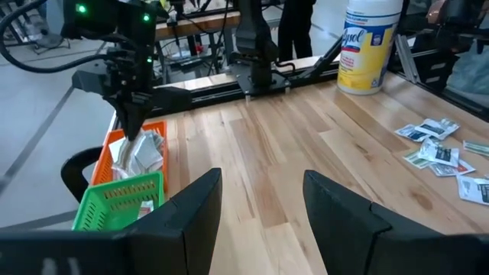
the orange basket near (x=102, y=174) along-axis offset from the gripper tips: 26 cm
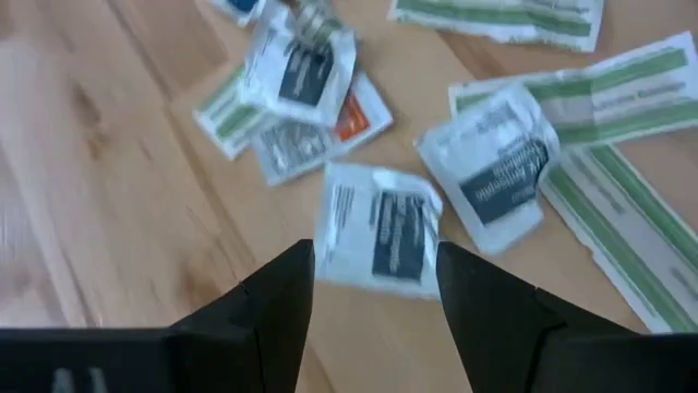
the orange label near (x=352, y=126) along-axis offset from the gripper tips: 6 cm
